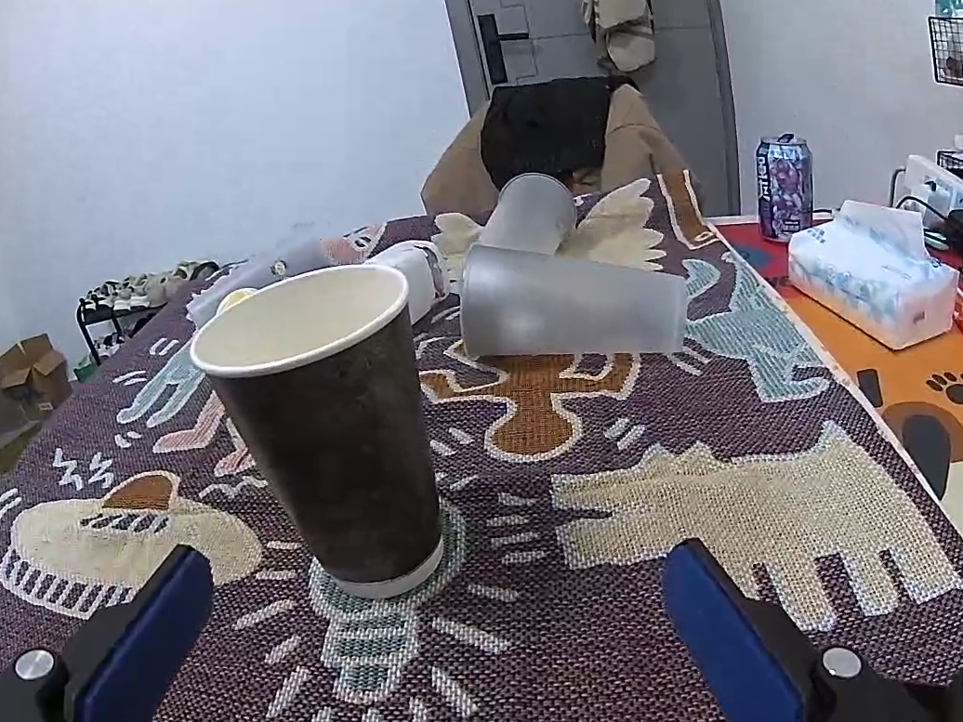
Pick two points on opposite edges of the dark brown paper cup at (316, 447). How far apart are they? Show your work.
Actual size ≈ 13.6 cm
Endpoints: (293, 278), (335, 578)
Apparent size = √((335 - 293)² + (578 - 278)²) = 303 px
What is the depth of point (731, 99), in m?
1.55
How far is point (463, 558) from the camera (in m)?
0.27
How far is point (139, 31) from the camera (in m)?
1.60
